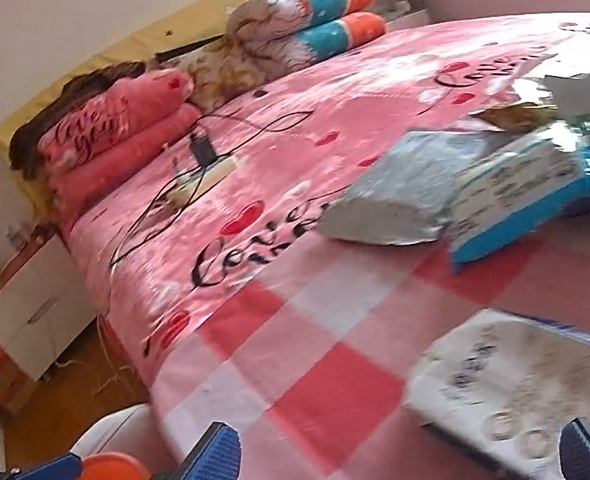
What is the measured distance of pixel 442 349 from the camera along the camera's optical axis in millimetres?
161

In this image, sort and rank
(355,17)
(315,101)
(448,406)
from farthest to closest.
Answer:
(355,17) > (315,101) > (448,406)

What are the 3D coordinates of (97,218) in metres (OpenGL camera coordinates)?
(-0.640, 0.087, -1.293)

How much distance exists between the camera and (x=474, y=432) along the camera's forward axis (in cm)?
12.4

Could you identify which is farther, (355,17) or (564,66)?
(355,17)

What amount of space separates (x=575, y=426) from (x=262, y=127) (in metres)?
1.15

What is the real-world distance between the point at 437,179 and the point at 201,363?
19.3 centimetres

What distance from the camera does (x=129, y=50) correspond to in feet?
6.39

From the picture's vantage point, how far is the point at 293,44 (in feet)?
6.05

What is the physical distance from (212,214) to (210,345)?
1.735 ft

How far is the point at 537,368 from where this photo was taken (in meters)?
0.13

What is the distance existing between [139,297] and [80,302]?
124.5 centimetres

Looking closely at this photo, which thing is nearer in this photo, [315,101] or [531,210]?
[531,210]

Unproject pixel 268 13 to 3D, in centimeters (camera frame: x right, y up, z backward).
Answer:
(-17.1, 100.3, -174.9)

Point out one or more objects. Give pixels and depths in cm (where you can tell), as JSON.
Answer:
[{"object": "silver bag", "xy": [400, 194], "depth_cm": 27.4}, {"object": "nightstand", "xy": [27, 306]}, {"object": "blue-edged packet", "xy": [520, 201], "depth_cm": 19.2}]

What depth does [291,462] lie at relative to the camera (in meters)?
0.18

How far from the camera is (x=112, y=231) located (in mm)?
1039

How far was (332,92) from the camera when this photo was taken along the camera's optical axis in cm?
115.7
